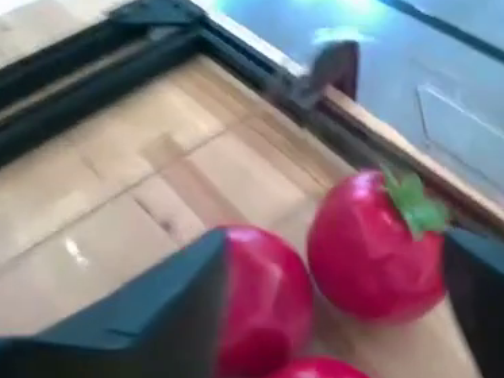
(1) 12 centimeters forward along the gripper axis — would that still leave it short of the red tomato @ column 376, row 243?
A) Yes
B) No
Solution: B
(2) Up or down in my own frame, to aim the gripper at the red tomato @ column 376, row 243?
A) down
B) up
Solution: A
